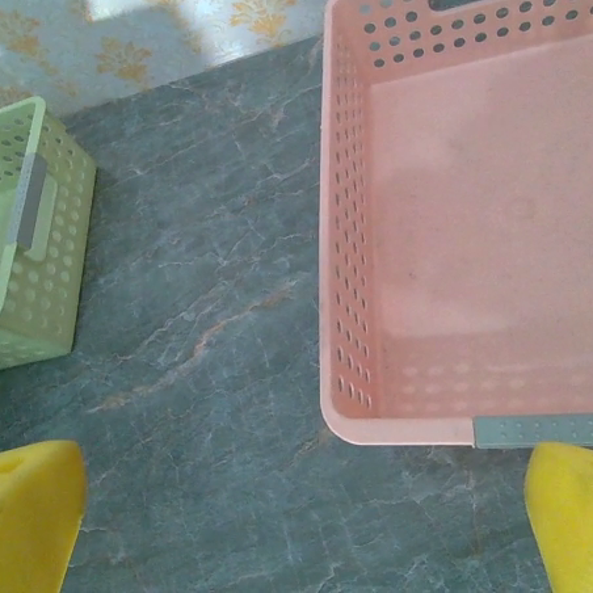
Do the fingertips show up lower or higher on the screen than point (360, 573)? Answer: In the picture, the fingertips appear higher than point (360, 573).
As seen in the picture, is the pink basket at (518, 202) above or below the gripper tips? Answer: In the picture, the pink basket at (518, 202) is above the gripper tips.
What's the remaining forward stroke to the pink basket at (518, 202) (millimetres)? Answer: Roughly 243 mm ahead of the tips.
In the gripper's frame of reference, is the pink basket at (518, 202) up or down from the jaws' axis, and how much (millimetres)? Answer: It's 29 mm down.
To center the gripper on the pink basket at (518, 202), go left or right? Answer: Pretty sure it's right.
